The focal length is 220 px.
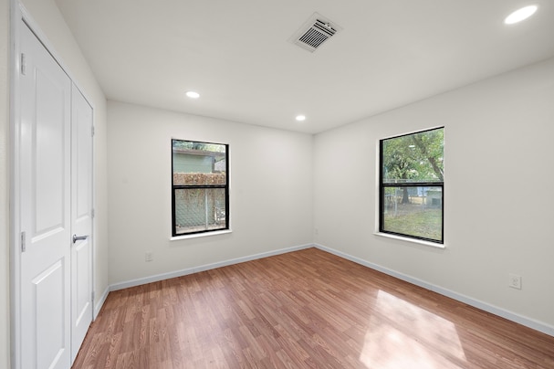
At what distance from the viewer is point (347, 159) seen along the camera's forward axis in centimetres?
399

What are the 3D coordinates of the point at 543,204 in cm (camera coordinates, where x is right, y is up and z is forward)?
(250, -18, 197)

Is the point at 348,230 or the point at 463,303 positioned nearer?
the point at 463,303

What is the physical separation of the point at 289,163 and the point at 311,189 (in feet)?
2.65

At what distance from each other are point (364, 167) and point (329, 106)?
123 centimetres

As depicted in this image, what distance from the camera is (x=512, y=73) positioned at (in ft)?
7.03

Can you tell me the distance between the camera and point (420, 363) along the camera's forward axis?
64.6 inches

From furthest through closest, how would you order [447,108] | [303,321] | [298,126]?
[298,126] > [447,108] > [303,321]

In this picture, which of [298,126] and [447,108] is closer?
[447,108]

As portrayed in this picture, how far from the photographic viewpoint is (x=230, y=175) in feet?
12.4

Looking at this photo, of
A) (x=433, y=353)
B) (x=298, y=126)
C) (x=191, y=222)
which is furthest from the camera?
(x=298, y=126)

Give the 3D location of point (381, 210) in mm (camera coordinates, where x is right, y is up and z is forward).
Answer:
(1730, -426, 3523)

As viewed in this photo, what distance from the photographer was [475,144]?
2401 millimetres

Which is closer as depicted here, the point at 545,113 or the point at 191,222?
the point at 545,113

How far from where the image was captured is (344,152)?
4051 mm

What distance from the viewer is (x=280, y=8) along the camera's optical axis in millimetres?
1466

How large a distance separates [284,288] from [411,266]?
5.89 ft

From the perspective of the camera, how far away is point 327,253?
171 inches

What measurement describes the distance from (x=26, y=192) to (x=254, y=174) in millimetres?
3043

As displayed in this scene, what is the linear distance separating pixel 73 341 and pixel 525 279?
400cm

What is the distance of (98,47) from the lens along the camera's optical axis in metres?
1.91

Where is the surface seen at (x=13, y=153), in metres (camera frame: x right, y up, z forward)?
(-1.18, 0.14, 1.02)

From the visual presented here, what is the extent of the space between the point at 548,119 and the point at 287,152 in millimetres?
3388
